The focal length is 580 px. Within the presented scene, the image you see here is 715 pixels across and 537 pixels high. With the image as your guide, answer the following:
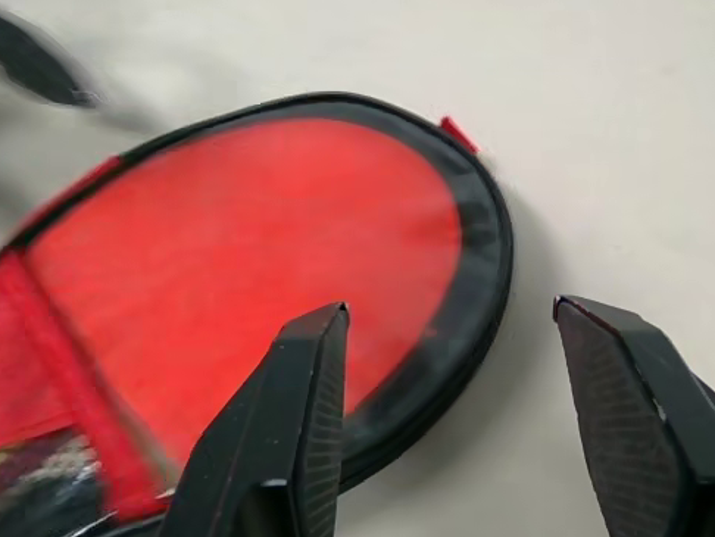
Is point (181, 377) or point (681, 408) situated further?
point (181, 377)

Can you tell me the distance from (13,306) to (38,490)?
76 millimetres

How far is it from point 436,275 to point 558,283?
0.046 metres

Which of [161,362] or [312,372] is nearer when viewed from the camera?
[312,372]

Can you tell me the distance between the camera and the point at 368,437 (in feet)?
0.512

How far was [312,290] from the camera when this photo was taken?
0.198 meters

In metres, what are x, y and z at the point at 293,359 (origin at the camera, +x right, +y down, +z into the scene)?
(-0.008, 0.012, 0.076)

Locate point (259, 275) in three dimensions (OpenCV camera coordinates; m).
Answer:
(-0.034, 0.003, 0.208)

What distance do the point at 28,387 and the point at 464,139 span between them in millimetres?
187

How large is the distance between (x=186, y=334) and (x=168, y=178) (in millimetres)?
80

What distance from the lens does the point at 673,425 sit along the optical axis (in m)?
0.062

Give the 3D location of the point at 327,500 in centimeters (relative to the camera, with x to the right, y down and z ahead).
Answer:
(-0.4, 3.0, 7.4)

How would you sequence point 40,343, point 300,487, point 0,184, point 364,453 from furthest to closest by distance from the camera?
point 0,184 → point 40,343 → point 364,453 → point 300,487

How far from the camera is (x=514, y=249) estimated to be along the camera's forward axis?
194mm

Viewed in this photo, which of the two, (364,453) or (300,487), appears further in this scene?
(364,453)

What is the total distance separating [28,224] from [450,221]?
0.174m

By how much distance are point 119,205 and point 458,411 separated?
0.163m

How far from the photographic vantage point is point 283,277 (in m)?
0.205

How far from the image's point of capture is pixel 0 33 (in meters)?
0.258

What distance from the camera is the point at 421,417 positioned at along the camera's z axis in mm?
159

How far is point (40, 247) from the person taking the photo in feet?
0.774

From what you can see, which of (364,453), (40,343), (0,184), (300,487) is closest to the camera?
(300,487)

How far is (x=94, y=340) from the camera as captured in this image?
0.676 feet
